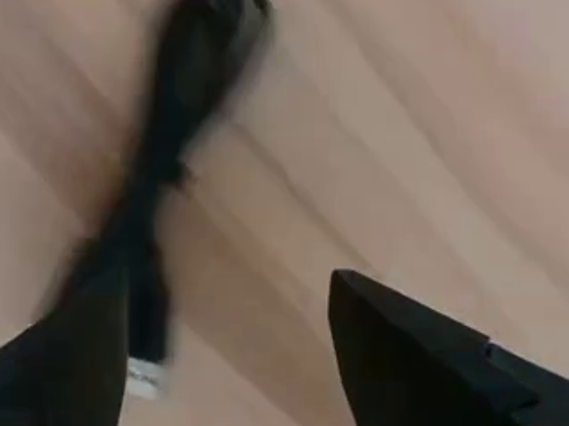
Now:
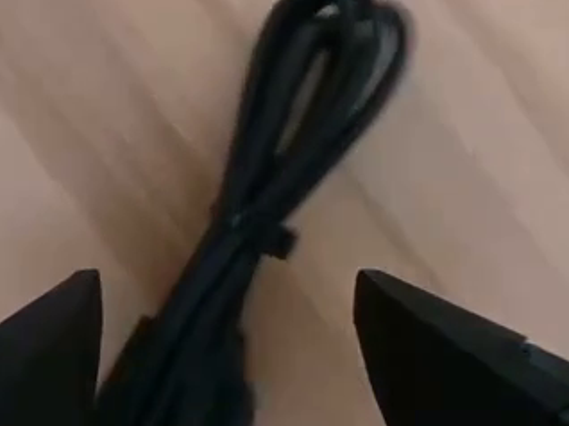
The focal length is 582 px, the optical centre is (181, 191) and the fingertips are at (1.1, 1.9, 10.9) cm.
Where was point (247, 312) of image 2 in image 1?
[159, 231]
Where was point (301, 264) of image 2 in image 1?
[201, 192]
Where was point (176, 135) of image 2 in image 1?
[90, 86]
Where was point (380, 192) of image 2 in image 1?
[262, 136]
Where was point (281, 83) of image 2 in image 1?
[185, 63]
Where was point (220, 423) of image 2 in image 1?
[144, 314]
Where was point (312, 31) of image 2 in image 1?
[204, 24]
